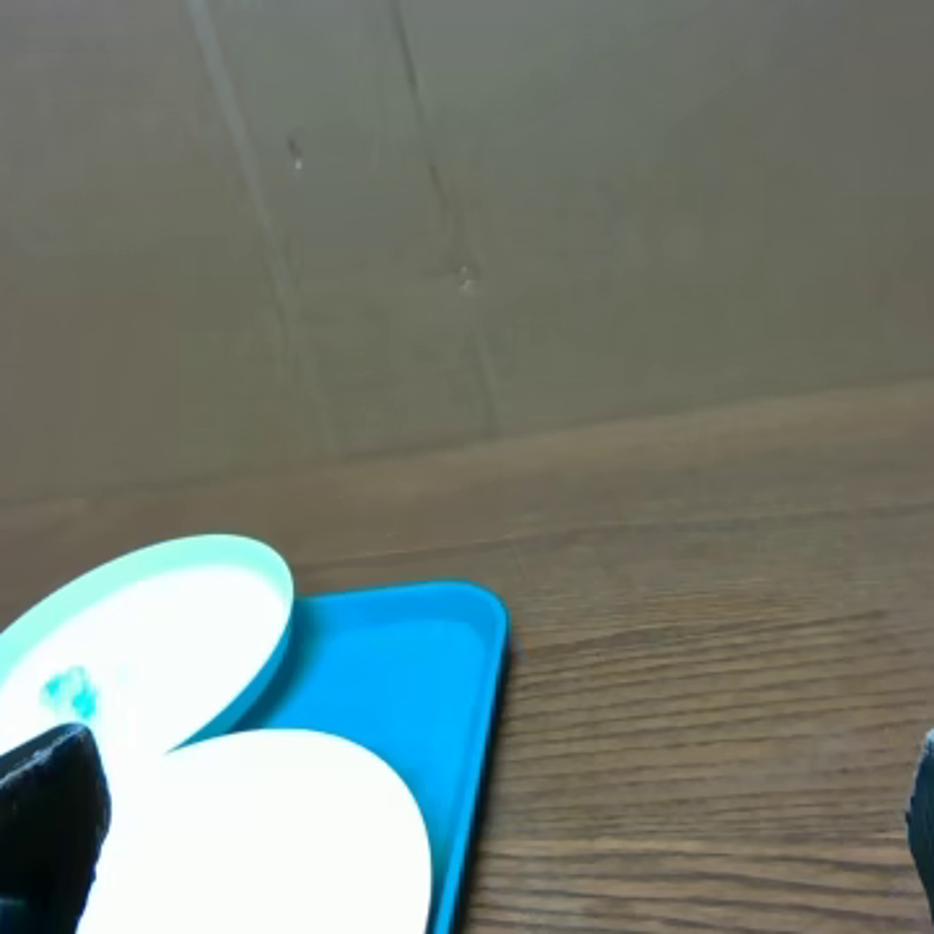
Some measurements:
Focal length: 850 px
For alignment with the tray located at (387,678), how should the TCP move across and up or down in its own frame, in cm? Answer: In the gripper's own frame, pointing the fingers straight at the tray located at (387,678) calls for a shift of 5.9 cm to the left and 19.7 cm down.
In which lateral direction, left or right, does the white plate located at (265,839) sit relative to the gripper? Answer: Left, I think.
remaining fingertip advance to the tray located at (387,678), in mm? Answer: 261 mm or so.
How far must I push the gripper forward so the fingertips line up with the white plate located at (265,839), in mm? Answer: Approximately 171 mm.
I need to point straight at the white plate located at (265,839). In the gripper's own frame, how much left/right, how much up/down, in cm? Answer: You'd move 9.6 cm to the left and 20.5 cm down.
